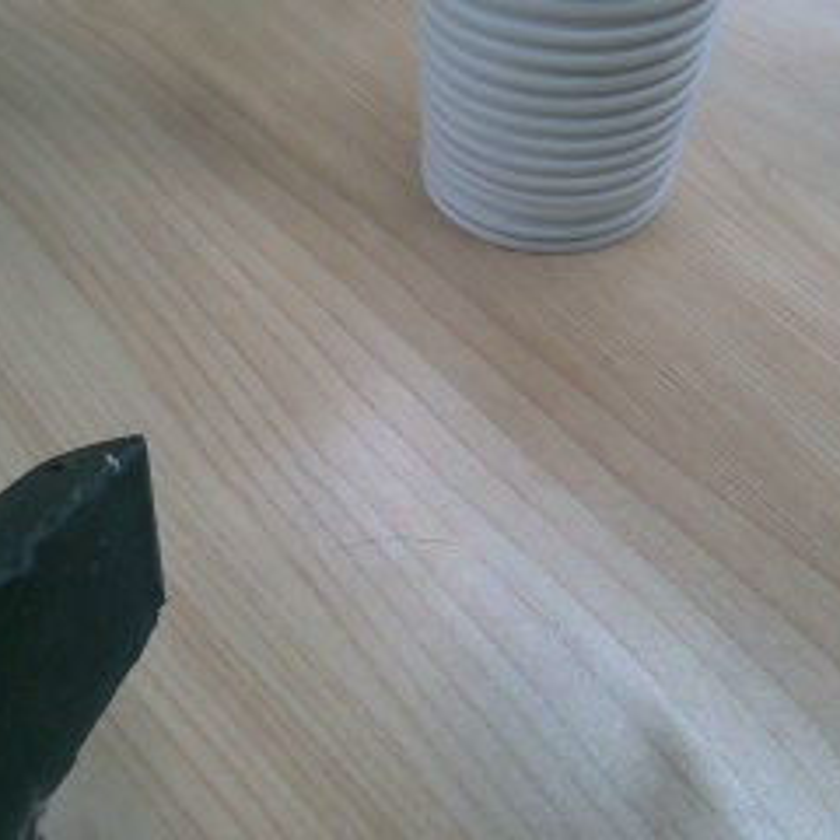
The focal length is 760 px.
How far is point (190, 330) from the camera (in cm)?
19.1
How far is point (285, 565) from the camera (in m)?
0.155
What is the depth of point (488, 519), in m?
0.160
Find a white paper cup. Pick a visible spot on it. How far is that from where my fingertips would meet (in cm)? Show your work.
Where the fingertips would meet: pixel (503, 463), depth ≈ 11.2 cm
White paper cup: pixel (554, 78), depth ≈ 16.4 cm
Ahead = object depth - fingertip depth = 16.4 - 11.2 = 5.2 cm
Right of the fingertips ≈ 1.5 cm
Down from the fingertips ≈ -8.0 cm
Total distance = √(ahead² + right² + down²) = √(5.2² + 1.5² + (-8.0)²) = 9.7 cm
